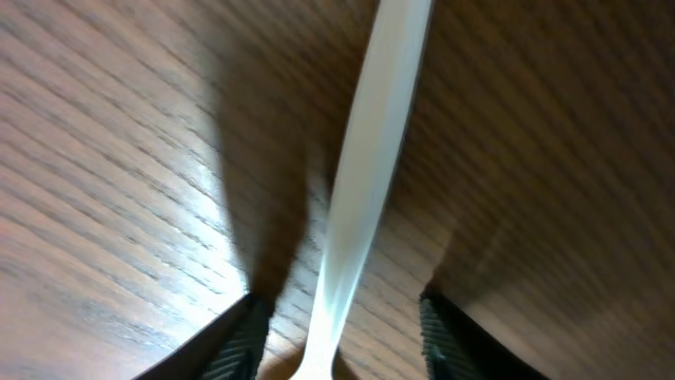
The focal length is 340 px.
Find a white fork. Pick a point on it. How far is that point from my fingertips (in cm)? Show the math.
Where the fingertips would meet: pixel (336, 312), depth: about 9.5 cm
White fork: pixel (381, 107), depth: about 7.0 cm
Forward = object depth - fingertip depth = 7.0 - 9.5 = -2.5 cm
Right of the fingertips: about 0.9 cm
Down from the fingertips: about -5.1 cm
Straight-line distance = sqrt(forward^2 + right^2 + down^2) = sqrt((-2.5)^2 + 0.9^2 + (-5.1)^2) = 5.8 cm
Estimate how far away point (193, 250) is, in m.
0.09
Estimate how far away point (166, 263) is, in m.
0.09
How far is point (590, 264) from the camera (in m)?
0.09
